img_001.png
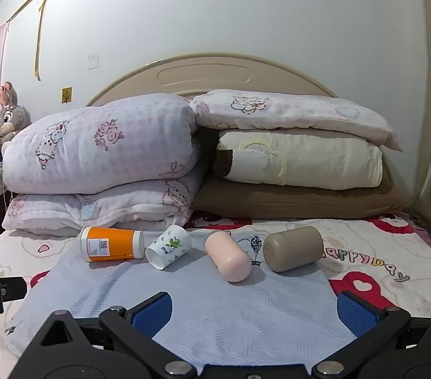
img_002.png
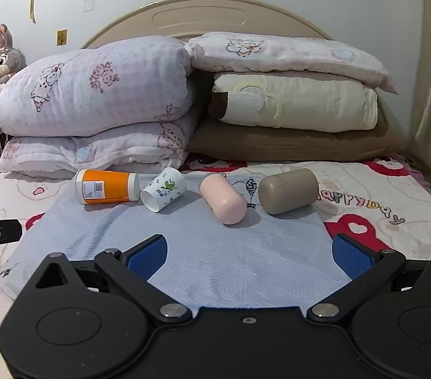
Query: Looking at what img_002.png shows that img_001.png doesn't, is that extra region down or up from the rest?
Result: Down
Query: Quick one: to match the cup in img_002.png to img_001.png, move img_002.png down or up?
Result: Down
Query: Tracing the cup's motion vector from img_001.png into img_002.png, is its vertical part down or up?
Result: Up
